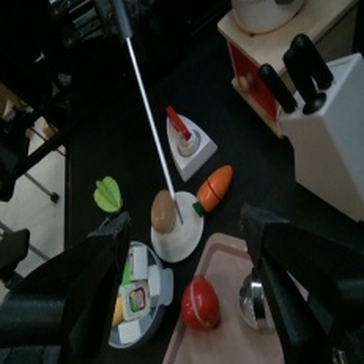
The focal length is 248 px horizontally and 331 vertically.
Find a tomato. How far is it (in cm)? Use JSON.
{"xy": [200, 304], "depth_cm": 32.2}
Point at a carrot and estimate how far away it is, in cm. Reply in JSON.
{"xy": [213, 188], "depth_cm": 40.1}
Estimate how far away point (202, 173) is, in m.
0.46
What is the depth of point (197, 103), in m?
0.54
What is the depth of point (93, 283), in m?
0.09
